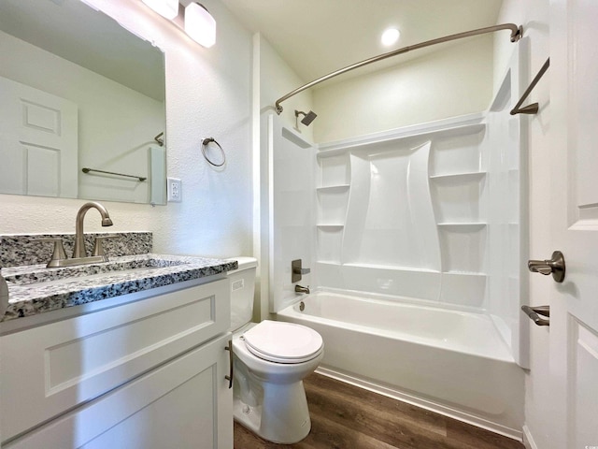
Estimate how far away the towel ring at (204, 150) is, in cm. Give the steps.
Edge pixels: (206, 137), (220, 167)
Physical span ~ 19.9 cm
Span in the image = sqrt((220 - 206)**2 + (167 - 137)**2) = 33 px
Focal length ~ 230 px
Depth = focal length * physical span / span in the image = 230 * 19.9 / 33 = 138.7 cm
